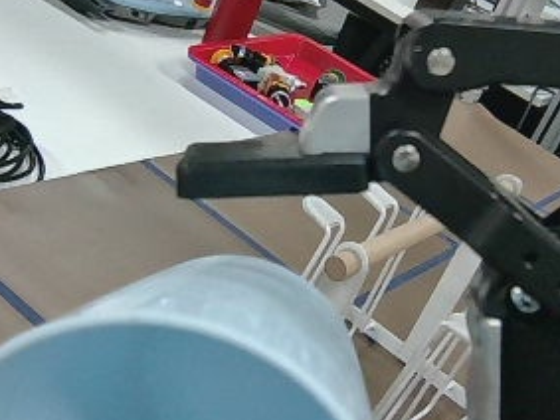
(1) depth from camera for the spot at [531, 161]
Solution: 127.6 cm
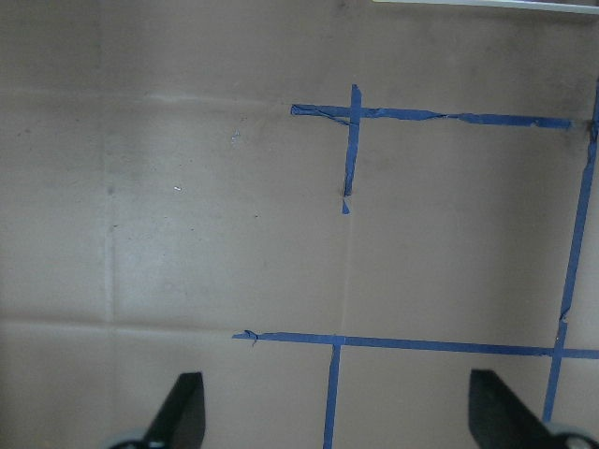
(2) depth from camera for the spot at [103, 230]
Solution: 45.7 cm
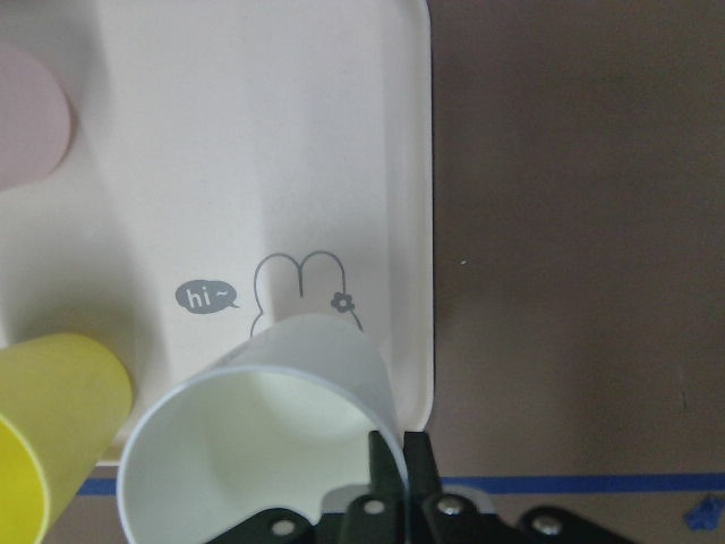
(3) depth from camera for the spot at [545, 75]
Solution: 24.1 cm
